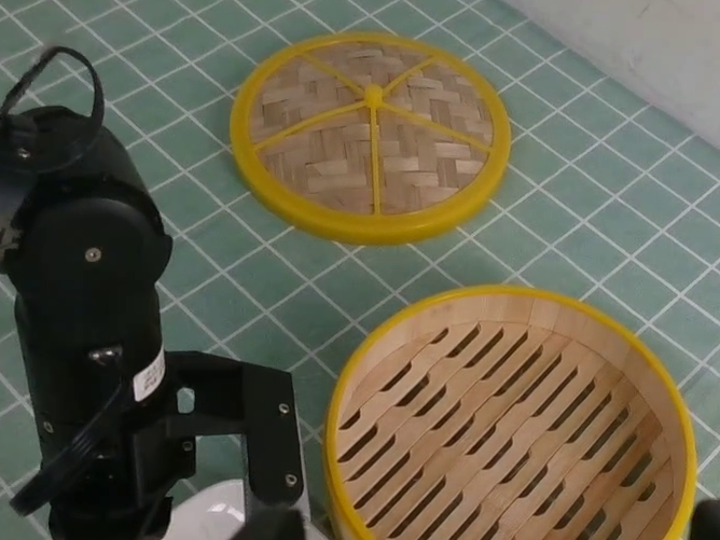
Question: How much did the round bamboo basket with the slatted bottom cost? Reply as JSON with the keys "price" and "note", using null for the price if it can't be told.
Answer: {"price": null, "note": "The photo does not show what the basket cost."}

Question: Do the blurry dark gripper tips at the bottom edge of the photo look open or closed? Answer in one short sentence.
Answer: The gripper looks open, with its dark tips well apart.

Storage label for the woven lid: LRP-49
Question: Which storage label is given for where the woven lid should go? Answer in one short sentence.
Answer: The woven lid should go to the place labelled LRP-49.

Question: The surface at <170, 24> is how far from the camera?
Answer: 89.8 cm

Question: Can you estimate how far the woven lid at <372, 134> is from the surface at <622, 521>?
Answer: 35.4 cm

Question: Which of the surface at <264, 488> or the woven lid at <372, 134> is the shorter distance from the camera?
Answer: the surface at <264, 488>

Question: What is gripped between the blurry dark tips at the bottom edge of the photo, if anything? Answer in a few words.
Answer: Nothing appears to be gripped.

